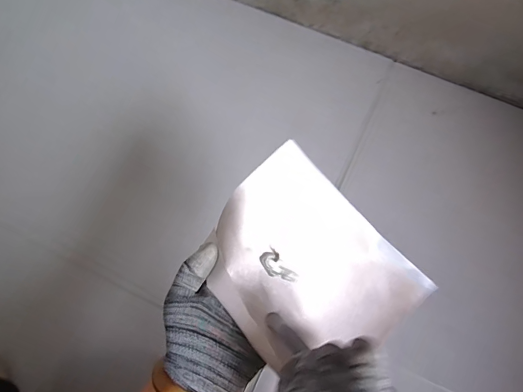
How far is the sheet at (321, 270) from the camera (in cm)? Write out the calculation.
Endpoints: (232, 192), (381, 343)
Actual size ~ 17.6 cm
Apparent size = sqrt((381 - 232)**2 + (343 - 192)**2) = 212 px
Focal length ~ 390 px
Distance from the camera = focal length * actual size / apparent size = 390 * 17.6 / 212 = 32.4 cm
